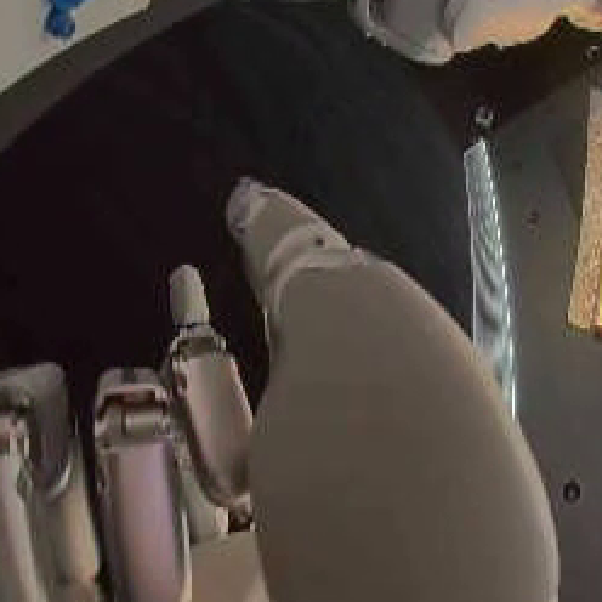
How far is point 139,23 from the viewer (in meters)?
0.33

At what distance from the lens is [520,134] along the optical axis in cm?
225.8

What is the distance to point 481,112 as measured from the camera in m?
2.55

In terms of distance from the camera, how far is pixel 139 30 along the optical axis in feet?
1.13

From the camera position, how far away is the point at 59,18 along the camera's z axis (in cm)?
18.2

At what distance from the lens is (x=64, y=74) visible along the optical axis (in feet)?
0.86

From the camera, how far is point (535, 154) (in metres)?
2.04
